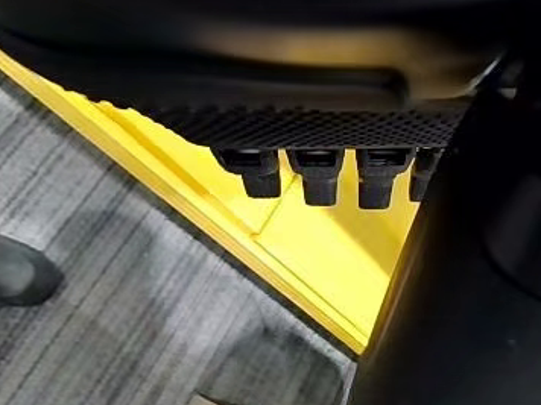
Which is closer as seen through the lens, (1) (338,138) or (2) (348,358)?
(1) (338,138)

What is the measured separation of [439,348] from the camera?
0.185 feet

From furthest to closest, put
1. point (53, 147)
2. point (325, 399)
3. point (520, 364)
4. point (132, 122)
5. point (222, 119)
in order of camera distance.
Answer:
point (325, 399) > point (53, 147) > point (132, 122) > point (222, 119) > point (520, 364)

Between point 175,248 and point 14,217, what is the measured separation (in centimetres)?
17.3

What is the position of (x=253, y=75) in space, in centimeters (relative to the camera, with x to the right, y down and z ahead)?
(-0.2, -1.7, 6.4)

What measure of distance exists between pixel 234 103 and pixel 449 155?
0.03 m

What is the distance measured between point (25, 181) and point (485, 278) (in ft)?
1.91

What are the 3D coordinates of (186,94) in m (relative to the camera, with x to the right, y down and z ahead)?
(-0.012, -0.015, 0.070)

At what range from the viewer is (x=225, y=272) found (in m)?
0.66

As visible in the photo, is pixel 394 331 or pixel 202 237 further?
pixel 202 237

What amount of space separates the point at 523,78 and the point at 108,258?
1.930ft

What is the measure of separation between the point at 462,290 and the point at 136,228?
23.11 inches

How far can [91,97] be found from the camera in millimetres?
75

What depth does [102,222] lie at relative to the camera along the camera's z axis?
59.2 centimetres

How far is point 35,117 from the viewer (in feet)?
1.86

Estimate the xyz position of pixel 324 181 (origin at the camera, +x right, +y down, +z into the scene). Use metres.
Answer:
(0.019, -0.007, 0.159)

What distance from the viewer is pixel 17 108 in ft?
1.83

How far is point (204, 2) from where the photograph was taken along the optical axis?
0.181 feet

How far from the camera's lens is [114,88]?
7.1 cm

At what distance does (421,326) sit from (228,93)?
42 millimetres

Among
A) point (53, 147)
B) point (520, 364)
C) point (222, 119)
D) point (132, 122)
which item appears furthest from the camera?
point (53, 147)

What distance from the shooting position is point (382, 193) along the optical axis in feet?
0.53

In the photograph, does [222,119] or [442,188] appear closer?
[442,188]
